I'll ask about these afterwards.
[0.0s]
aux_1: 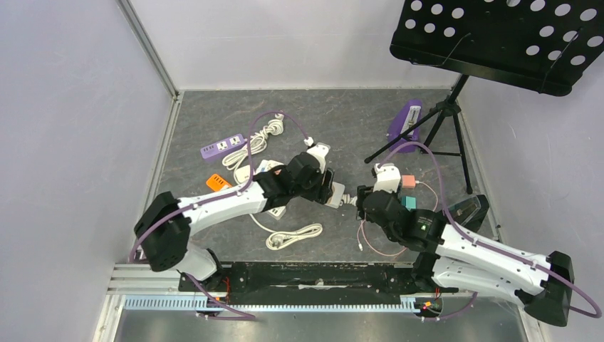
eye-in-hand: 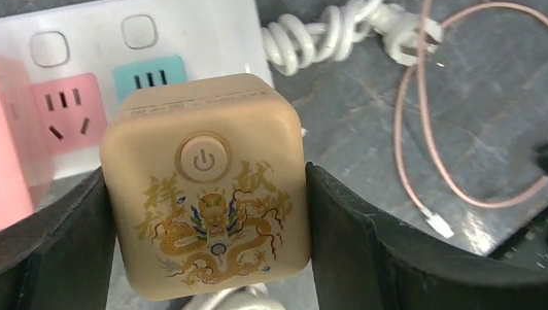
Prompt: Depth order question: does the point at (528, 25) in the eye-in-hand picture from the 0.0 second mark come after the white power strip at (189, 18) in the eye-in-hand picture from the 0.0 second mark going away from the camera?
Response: Yep.

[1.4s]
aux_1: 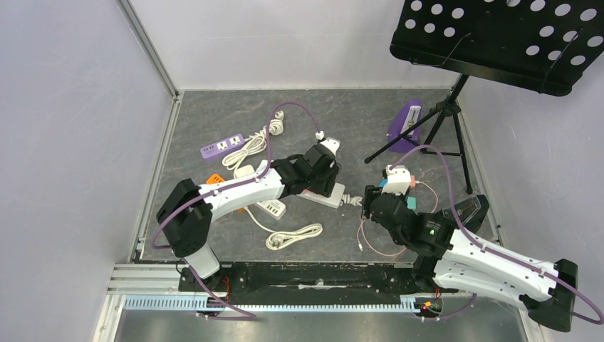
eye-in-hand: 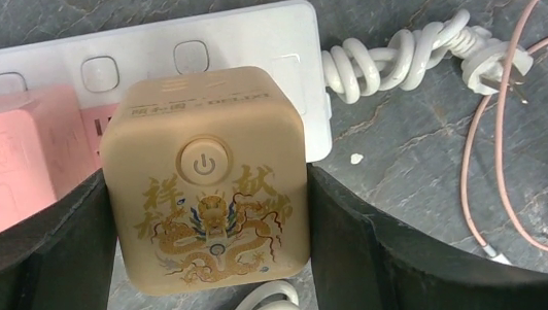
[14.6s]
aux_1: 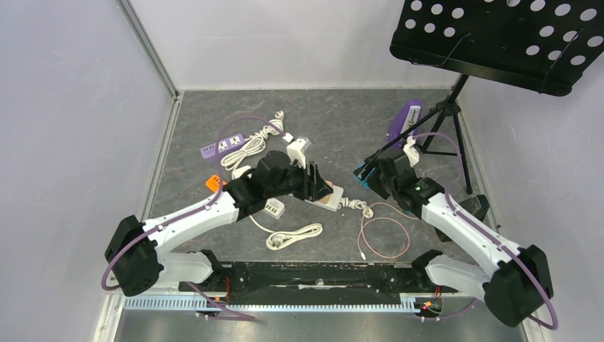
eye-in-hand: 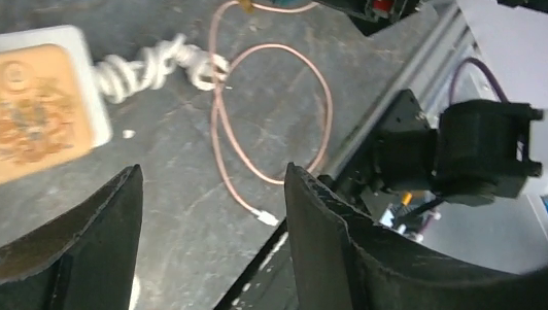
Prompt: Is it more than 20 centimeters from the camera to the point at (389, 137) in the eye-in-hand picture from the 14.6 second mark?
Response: Yep.

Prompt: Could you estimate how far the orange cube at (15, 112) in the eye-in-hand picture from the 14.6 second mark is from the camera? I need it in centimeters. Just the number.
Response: 18.4

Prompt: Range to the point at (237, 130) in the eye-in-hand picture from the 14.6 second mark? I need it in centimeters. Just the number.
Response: 38.1

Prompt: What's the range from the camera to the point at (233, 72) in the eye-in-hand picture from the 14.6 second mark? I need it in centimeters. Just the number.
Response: 38.2

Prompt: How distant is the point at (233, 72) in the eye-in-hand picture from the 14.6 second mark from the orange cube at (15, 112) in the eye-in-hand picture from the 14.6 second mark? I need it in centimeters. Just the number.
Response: 22.0

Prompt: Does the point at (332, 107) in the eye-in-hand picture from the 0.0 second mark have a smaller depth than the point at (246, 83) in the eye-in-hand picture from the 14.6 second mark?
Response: Yep.

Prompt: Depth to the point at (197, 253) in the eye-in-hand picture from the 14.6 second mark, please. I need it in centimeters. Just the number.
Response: 34.8

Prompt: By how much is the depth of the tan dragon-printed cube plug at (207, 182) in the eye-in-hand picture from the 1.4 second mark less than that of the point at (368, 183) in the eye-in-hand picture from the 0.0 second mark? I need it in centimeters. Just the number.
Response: 17.5

